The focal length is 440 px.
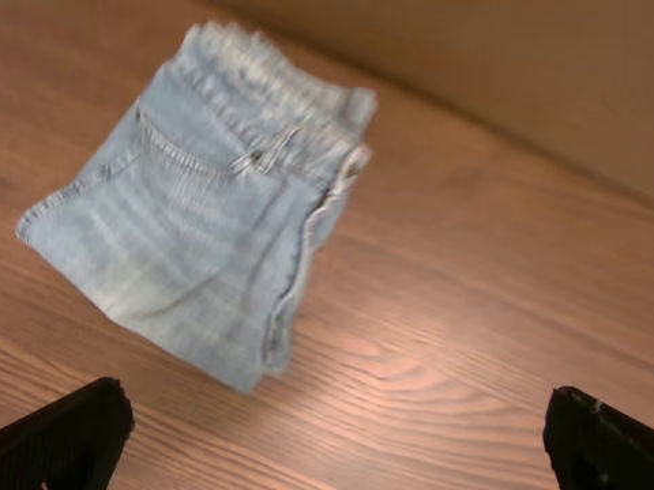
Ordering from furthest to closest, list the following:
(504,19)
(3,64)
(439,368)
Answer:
(3,64), (439,368), (504,19)

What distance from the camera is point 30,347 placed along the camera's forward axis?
371 millimetres

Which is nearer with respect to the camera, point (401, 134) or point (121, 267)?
point (121, 267)

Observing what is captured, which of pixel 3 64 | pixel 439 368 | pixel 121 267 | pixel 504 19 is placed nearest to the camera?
pixel 504 19

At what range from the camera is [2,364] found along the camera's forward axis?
14.40 inches

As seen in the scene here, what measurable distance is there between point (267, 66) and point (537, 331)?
1.131 ft

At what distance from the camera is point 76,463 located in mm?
81

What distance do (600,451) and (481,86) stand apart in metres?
0.39

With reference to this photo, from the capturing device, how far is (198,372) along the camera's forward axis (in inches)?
14.90

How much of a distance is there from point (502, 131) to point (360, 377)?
0.29 meters

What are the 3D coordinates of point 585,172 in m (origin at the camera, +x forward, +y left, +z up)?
(0.459, -0.274, 0.077)

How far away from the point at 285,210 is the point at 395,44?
0.644ft

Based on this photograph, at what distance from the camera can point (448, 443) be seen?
38.3cm

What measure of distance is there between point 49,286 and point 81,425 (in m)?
0.36

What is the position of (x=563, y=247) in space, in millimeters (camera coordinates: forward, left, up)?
(439, -239, -2)

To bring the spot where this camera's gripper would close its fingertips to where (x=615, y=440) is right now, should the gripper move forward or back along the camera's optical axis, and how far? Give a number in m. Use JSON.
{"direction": "back", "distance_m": 0.024}

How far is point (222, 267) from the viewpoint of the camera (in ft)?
1.20

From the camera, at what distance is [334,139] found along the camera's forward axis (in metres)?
0.34

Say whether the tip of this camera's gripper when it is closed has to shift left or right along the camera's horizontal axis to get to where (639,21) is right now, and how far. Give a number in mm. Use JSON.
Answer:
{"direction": "right", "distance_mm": 198}

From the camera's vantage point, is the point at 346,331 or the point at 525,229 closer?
the point at 346,331

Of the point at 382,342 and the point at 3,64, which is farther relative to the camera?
the point at 3,64

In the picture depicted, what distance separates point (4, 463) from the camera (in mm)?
63

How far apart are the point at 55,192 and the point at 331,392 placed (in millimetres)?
307

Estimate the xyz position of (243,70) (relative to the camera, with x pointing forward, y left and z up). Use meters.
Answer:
(0.363, 0.068, 0.143)

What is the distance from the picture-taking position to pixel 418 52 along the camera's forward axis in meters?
0.40

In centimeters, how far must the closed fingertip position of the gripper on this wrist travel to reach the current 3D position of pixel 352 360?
30.6

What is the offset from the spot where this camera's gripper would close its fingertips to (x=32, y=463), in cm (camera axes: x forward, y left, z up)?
(-2.7, 4.7, 0.1)
